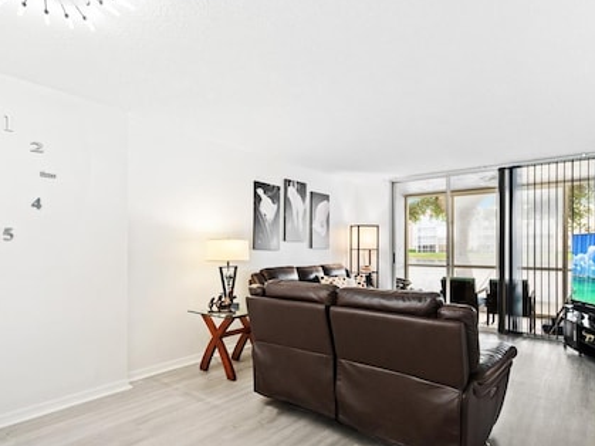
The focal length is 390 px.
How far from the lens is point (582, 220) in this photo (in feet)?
17.5

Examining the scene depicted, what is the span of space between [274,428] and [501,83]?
2968mm

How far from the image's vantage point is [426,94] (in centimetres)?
325

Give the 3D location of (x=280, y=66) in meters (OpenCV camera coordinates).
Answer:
(-0.13, -1.05, 2.71)

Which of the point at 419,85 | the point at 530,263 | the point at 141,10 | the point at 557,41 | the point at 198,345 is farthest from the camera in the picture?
the point at 530,263

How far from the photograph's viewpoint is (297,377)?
2779 millimetres

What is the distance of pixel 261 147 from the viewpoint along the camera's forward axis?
4801 mm

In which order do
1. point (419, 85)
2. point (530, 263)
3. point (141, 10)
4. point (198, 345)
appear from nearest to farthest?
point (141, 10), point (419, 85), point (198, 345), point (530, 263)

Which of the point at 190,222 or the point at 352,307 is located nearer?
the point at 352,307

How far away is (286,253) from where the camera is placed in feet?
18.6

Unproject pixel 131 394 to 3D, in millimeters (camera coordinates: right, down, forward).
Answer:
(-1432, 1473, 3142)

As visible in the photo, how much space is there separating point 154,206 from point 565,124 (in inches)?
161

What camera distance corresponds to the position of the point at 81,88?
3011 millimetres

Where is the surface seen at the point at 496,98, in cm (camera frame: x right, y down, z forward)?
(158, -98, 335)

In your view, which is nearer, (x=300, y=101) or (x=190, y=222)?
(x=300, y=101)

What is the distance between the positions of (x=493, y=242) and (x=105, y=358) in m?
5.45

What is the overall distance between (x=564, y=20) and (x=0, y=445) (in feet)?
13.5

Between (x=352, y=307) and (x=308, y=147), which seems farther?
(x=308, y=147)

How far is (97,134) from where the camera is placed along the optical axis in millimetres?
3295

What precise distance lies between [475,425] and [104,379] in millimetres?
2848

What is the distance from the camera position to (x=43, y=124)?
9.64ft

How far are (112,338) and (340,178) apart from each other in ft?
15.6

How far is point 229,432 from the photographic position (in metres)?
2.52
